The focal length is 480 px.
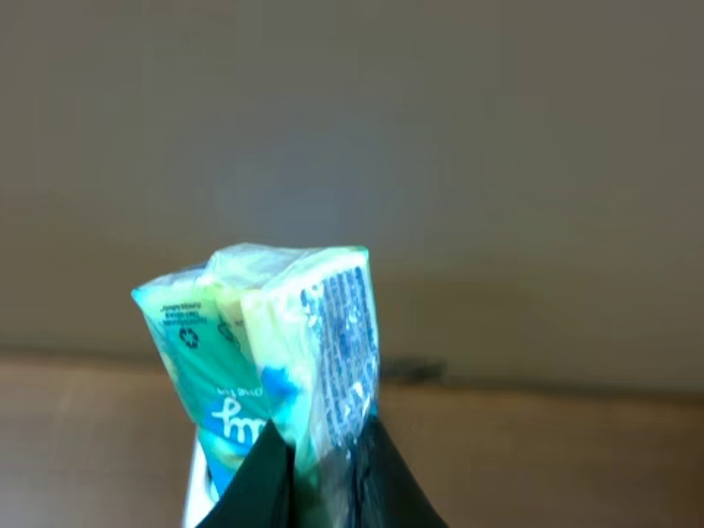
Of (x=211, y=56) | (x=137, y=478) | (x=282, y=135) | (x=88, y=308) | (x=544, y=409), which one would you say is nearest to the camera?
(x=211, y=56)

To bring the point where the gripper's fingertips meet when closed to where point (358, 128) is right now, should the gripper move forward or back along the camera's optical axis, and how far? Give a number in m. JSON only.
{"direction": "forward", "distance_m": 0.163}

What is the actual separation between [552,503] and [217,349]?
0.358 meters

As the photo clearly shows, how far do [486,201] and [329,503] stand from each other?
24.4 centimetres

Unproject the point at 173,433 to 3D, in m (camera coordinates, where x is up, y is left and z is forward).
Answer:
(-0.127, 0.134, 0.348)

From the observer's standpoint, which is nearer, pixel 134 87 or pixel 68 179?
pixel 134 87

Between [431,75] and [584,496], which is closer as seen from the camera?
[431,75]

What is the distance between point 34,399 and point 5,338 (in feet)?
0.224

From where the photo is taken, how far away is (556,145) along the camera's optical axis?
26.8cm

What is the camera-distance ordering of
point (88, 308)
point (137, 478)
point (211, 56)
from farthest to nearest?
point (88, 308)
point (137, 478)
point (211, 56)

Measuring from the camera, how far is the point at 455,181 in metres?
0.282

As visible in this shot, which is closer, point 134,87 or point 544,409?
point 134,87

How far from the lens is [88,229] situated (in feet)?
1.003

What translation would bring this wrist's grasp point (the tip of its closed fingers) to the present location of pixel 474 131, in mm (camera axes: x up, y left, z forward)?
(107, -71, 166)

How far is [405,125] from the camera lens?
25.7 cm

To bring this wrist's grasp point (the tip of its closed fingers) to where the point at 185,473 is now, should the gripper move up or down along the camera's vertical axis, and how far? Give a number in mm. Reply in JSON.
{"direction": "down", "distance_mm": 114}

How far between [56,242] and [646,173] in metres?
0.378

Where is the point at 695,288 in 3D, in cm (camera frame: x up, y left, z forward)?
(-1.7, -24.6, 35.2)

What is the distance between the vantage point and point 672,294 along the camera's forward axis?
1.170 ft

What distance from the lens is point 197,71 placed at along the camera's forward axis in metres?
0.233

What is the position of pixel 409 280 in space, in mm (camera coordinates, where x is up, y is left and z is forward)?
(-12, -40, 339)

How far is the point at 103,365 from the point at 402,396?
0.248 metres

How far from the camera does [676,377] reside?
429mm

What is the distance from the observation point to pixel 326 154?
268mm

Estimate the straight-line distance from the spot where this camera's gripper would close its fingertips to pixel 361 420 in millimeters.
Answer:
12

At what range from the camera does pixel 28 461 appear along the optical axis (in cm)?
31.9

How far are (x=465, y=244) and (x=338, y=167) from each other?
10.2 centimetres
